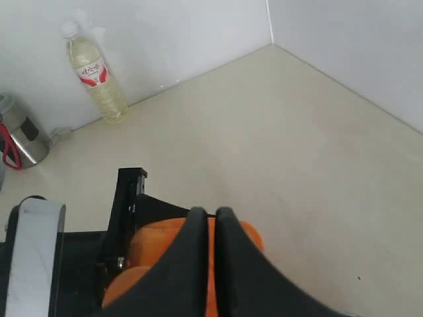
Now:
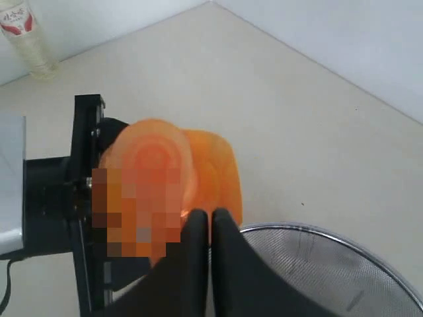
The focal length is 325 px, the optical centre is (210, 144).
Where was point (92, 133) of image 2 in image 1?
[129, 208]
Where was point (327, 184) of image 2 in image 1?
[391, 257]
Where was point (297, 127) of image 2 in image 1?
[357, 185]
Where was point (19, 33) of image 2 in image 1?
[95, 84]
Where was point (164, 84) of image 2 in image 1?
[220, 130]
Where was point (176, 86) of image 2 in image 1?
[232, 133]
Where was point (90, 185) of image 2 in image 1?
[120, 266]
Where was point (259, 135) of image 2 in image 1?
[314, 191]
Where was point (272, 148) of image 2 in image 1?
[328, 208]
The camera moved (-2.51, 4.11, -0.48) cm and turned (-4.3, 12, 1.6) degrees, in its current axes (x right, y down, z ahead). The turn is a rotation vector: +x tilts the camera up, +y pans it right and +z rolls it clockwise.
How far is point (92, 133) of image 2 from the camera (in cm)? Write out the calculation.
Same point in image 1: (129, 208)
Lens distortion: small
Corrected for the turn = (129, 208) rotated by (4.3, -12, -1.6) degrees = (55, 190)
Parallax in y = 190 - 133 = 57 px
Pixels from centre = 190 - 144 = 46 px
Depth = (focal length * move down - pixels from centre * move ahead) / parallax = (325 * 4.11 - 46 * (-0.48)) / 57 = (1335.75 - (-22.08)) / 57 = 1357.83 / 57 = 23.8 cm
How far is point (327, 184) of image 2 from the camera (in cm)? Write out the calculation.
Same point in image 1: (391, 257)
Lens distortion: small
Corrected for the turn = (391, 257) rotated by (4.3, -12, -1.6) degrees = (310, 218)
Parallax in y = 218 - 184 = 34 px
Pixels from centre = 218 - 144 = 74 px
Depth = (focal length * move down - pixels from centre * move ahead) / parallax = (325 * 4.11 - 74 * (-0.48)) / 34 = (1335.75 - (-35.52)) / 34 = 1371.27 / 34 = 40.3 cm
